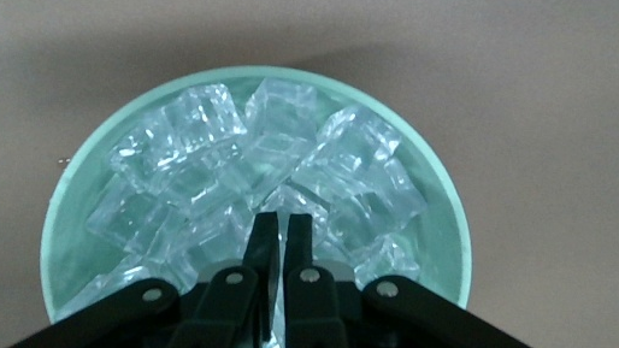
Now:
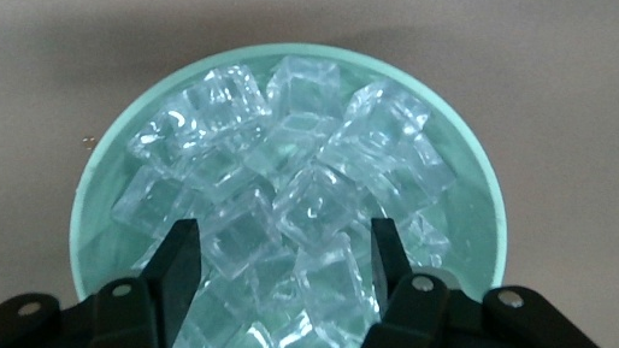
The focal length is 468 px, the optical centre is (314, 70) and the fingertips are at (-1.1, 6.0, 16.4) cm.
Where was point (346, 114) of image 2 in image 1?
[319, 137]
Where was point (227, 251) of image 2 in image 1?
[197, 266]
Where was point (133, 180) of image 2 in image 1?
[107, 193]
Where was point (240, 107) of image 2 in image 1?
[214, 126]
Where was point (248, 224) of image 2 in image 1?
[219, 241]
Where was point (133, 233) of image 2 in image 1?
[105, 246]
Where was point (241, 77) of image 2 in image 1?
[218, 96]
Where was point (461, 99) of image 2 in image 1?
[430, 112]
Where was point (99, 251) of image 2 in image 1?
[71, 265]
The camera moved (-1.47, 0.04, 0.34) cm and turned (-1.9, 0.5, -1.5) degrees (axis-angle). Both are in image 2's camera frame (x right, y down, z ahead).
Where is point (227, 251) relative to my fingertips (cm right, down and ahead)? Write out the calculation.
Same point in image 1: (197, 266)
Lens distortion: small
Corrected for the turn = (197, 266) rotated by (1.9, -0.5, 1.5) degrees = (189, 245)
Shift in x = 189 - 227 = -38 px
Pixels from centre = 189 - 314 = -125 px
Depth = (focal length * move right - pixels from centre * move ahead) / shift = (468 * (-1.47) - (-125) * 0.34) / (-38) = (-687.96 - (-42.5)) / (-38) = -645.46 / (-38) = 17.0 cm
Right of the camera = (x - centre x) * depth / focal length = (227 - 314) * 17.0 / 468 = -3.2 cm
Down from the camera = (y - centre y) * depth / focal length = (251 - 70) * 17.0 / 468 = 6.6 cm
Offset = (right, down, depth) - fingertips = (-3.2, 6.6, 17.0) - (-1.1, 6.0, 16.4) = (-2.1, 0.6, 0.6) cm
Would closing now pinch that exact spot? maybe
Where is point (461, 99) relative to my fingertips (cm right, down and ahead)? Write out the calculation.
Same point in image 1: (430, 112)
Lens distortion: small
Corrected for the turn = (430, 112) rotated by (1.9, -0.5, 1.5) degrees = (424, 99)
Shift in x = 424 - 461 = -37 px
Pixels from centre = 424 - 314 = 110 px
Depth = (focal length * move right - pixels from centre * move ahead) / shift = (468 * (-1.47) - 110 * 0.34) / (-37) = (-687.96 - 37.4) / (-37) = -725.36 / (-37) = 19.6 cm
Right of the camera = (x - centre x) * depth / focal length = (461 - 314) * 19.6 / 468 = 6.2 cm
Down from the camera = (y - centre y) * depth / focal length = (99 - 70) * 19.6 / 468 = 1.2 cm
Offset = (right, down, depth) - fingertips = (6.2, 1.2, 19.6) - (-1.1, 6.0, 16.4) = (7.3, -4.8, 3.2) cm
Would closing now pinch that exact spot? no
